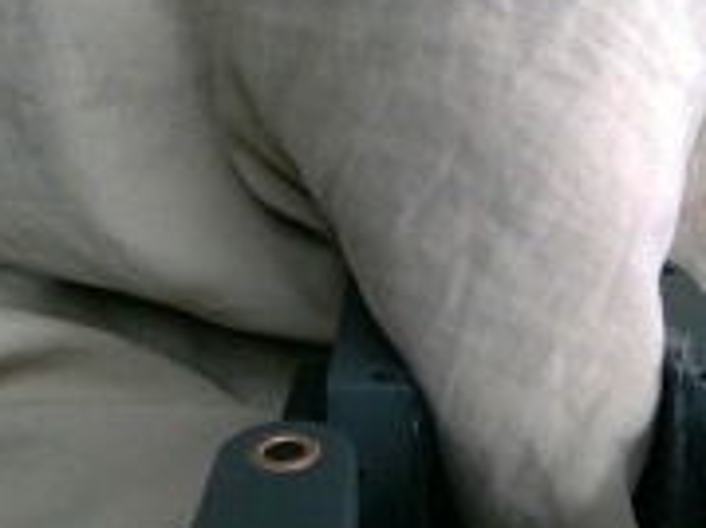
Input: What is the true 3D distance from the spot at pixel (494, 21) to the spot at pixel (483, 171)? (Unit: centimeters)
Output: About 1.4 cm
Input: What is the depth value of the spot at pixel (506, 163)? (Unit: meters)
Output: About 0.081 m
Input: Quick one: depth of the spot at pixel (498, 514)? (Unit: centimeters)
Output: About 8.2 cm
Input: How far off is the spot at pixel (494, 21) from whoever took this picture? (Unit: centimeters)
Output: About 8.1 cm
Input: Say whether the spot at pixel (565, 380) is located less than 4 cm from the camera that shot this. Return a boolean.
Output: False
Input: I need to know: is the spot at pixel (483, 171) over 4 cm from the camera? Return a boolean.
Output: True
